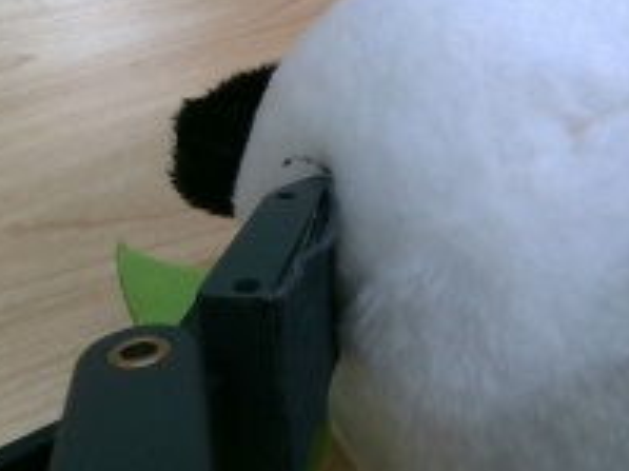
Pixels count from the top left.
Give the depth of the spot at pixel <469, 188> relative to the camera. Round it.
The depth at the spot at pixel <469, 188> is 0.11 meters.
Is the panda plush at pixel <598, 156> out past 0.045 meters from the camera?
yes
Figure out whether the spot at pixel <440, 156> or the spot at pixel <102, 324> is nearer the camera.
In the comparison between the spot at pixel <102, 324> and the spot at pixel <440, 156>, the closer to the camera is the spot at pixel <440, 156>.
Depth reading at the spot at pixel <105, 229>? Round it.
The spot at pixel <105, 229> is at a depth of 0.19 meters.
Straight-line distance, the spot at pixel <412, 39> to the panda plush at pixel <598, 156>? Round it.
The direct distance between the spot at pixel <412, 39> and the panda plush at pixel <598, 156> works out to 0.03 meters.
